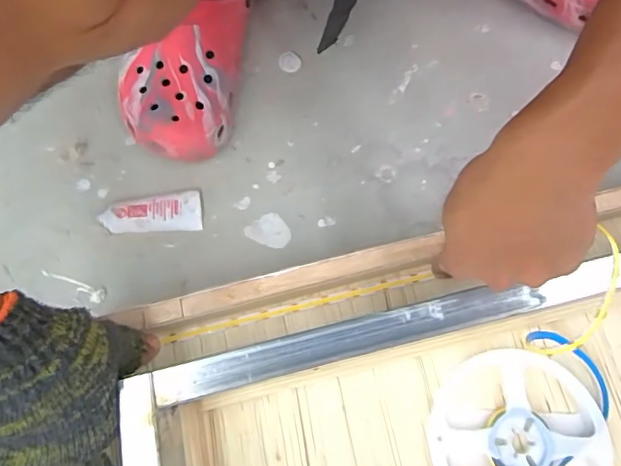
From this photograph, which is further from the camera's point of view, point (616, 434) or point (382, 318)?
point (616, 434)

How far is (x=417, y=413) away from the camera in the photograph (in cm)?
38.6

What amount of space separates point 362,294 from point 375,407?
84mm

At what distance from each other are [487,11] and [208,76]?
30.0 centimetres

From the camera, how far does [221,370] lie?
1.114 feet

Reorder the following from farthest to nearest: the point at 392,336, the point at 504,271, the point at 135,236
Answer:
the point at 135,236 → the point at 392,336 → the point at 504,271

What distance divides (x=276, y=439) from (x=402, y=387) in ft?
0.34

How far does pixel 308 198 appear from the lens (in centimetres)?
46.0

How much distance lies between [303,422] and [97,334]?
16.3 cm

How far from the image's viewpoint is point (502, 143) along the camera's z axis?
10.34 inches

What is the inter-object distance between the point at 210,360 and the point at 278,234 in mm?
141

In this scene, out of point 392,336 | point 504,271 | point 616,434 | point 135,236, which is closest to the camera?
point 504,271

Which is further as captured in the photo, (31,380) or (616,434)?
(616,434)

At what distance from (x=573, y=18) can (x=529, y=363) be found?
13.37 inches

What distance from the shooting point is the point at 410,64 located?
0.49m

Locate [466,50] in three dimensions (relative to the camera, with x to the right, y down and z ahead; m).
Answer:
(0.161, -0.189, 0.486)

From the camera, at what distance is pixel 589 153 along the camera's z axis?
235 millimetres

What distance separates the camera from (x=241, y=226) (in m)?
0.46

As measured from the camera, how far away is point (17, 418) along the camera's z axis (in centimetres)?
30.2

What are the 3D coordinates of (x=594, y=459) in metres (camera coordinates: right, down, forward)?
(0.201, 0.158, 0.361)

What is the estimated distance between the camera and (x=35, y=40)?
0.17 meters

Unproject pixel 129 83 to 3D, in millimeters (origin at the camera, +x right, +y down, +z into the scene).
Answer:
(-166, -139, 452)

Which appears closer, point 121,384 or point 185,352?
point 121,384
